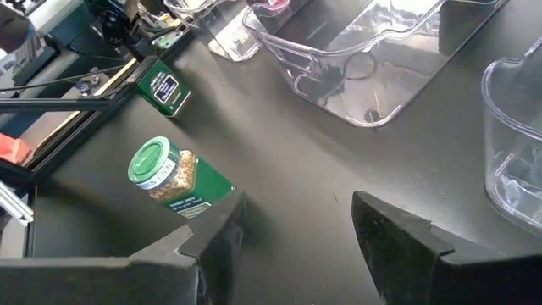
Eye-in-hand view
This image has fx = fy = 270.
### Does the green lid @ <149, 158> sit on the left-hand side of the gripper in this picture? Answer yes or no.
Yes

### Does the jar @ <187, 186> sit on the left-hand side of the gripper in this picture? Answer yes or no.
Yes

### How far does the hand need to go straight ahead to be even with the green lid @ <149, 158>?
Approximately 12.2 cm

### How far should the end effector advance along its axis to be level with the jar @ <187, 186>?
Approximately 11.8 cm

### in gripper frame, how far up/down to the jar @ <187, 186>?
Down: 5.4 cm

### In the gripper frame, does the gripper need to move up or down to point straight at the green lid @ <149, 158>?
Down

